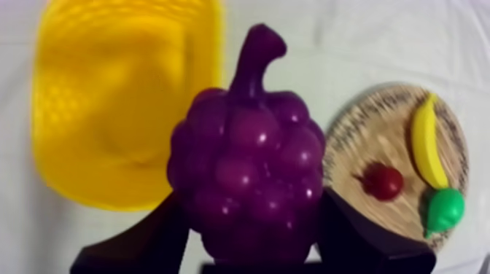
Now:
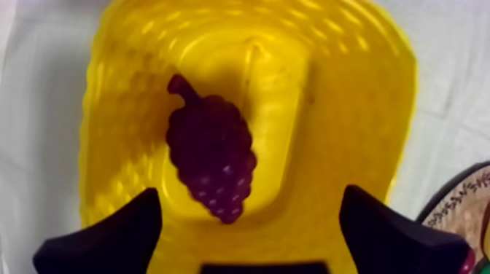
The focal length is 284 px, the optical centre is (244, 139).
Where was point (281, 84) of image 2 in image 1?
[167, 51]
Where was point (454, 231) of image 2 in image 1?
[373, 152]
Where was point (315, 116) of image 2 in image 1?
[194, 67]
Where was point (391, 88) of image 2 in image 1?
[213, 18]
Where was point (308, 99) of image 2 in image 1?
[188, 57]
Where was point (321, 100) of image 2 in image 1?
[196, 55]
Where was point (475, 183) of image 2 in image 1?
[374, 101]
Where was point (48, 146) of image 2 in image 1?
[20, 133]
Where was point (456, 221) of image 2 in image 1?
[369, 142]
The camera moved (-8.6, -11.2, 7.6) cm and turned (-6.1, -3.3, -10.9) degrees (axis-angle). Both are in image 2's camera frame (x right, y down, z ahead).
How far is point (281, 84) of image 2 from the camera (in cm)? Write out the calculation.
In image 1: (167, 51)
Lens distortion: too large to triangulate
Depth by eye ≈ 25.2 cm
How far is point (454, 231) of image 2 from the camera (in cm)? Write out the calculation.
In image 1: (373, 152)
Lens distortion: too large to triangulate
Depth by eye ≈ 29.7 cm
